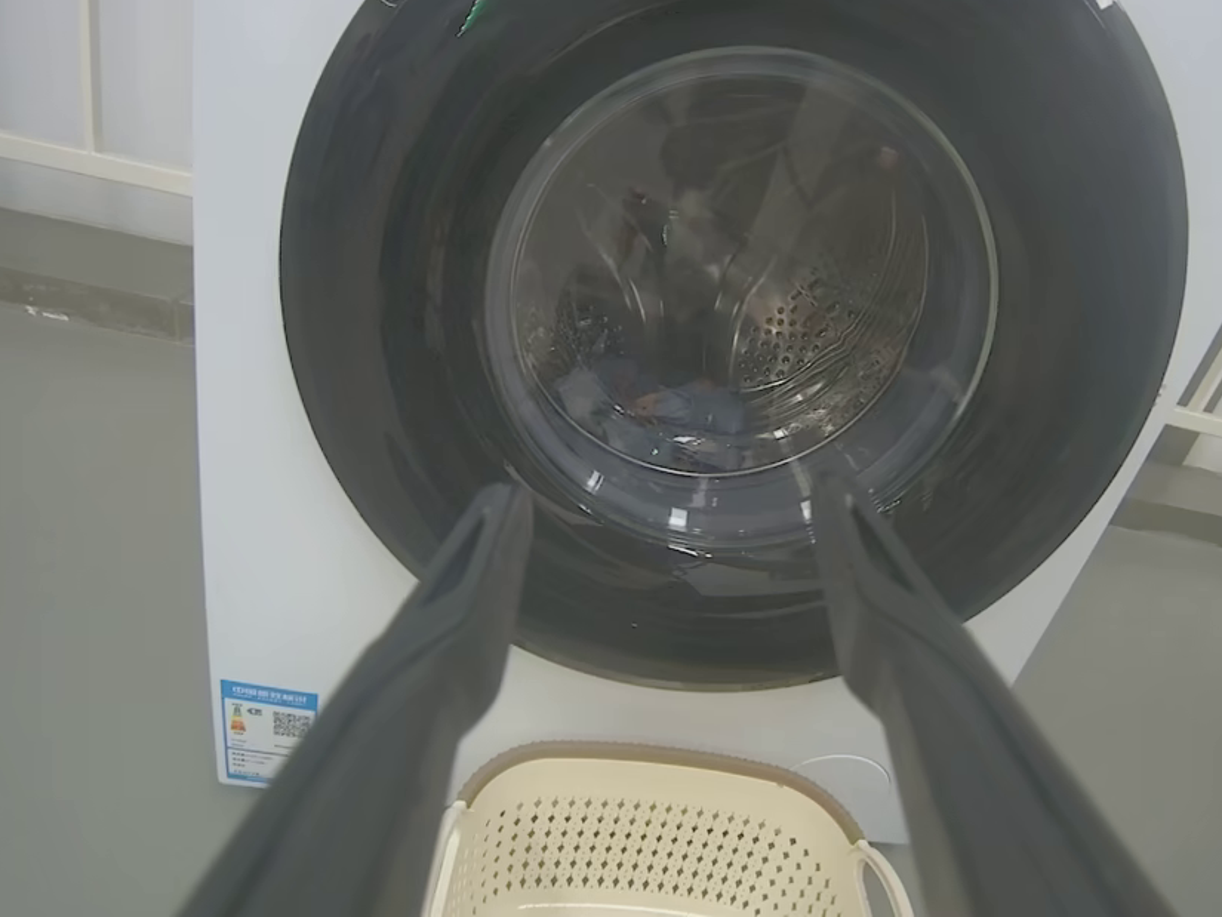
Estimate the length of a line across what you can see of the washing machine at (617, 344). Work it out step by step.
True span ≈ 60.8 cm
Edge pixels: (197, 344), (1207, 344)
Apparent span = 1207 - 197 = 1010 px
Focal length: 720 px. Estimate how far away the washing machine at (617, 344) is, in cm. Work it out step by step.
Distance = focal length × true span / apparent span = 720 × 60.8 / 1010 = 43.3 cm
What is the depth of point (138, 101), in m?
1.048
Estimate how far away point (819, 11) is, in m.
0.343
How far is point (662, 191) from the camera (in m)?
0.411
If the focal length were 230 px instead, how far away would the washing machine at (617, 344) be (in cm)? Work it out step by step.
Distance = focal length × true span / apparent span = 230 × 60.8 / 1010 = 13.8 cm
